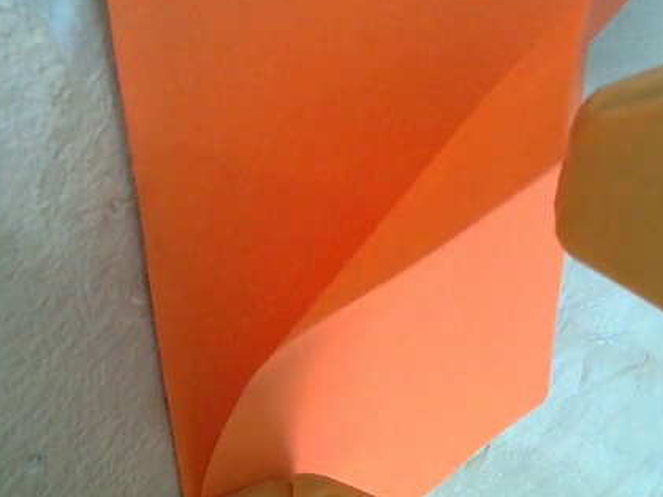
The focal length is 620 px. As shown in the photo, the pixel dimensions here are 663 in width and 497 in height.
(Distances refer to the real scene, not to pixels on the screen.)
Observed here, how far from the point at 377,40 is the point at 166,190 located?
36mm

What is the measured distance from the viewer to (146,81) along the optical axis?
61 mm

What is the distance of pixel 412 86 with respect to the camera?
0.090 m

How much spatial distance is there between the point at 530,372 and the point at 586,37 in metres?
0.070

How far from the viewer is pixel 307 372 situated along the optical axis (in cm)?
8.7

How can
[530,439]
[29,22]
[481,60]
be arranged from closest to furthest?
[29,22], [481,60], [530,439]

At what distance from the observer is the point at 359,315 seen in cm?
9.2

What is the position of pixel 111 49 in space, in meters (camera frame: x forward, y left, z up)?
(0.059, 0.021, 0.019)

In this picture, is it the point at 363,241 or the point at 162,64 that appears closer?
the point at 162,64

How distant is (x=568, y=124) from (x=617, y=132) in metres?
0.061

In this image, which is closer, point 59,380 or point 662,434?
point 59,380

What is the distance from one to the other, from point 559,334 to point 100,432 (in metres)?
0.115

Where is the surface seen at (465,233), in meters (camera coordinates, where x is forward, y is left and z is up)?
(0.107, -0.023, 0.002)

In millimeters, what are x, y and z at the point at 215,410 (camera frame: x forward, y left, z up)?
(77, 15, -21)

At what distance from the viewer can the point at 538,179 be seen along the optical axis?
0.121m

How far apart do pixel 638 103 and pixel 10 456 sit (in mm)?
73

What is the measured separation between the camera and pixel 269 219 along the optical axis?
7.6cm

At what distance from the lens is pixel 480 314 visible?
0.117 m

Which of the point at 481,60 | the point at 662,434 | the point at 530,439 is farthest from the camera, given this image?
the point at 662,434

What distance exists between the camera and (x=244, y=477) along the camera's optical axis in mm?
84

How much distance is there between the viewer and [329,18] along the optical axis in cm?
7.7

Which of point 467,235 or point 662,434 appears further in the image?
point 662,434
